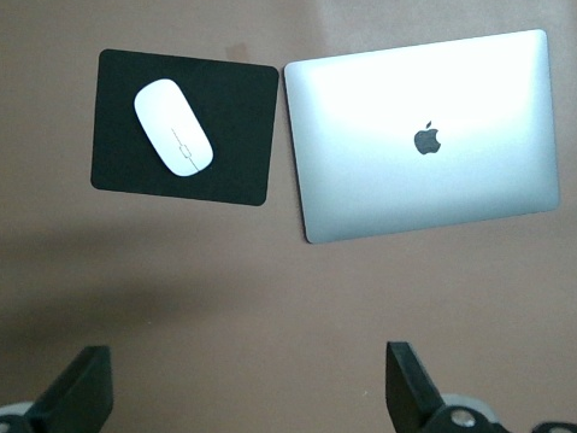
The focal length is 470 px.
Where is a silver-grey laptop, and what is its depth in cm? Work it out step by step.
Position in the image: (430, 135)
Opposite edges: (296, 154), (552, 119)
Apparent size = sqrt((552 - 296)^2 + (154 - 119)^2) = 258 px
Real size: about 30.1 cm
Distance = focal length * real size / apparent size = 470 * 30.1 / 258 = 54.8 cm
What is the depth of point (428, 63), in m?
0.53
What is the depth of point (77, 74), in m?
0.53
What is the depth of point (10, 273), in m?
0.55
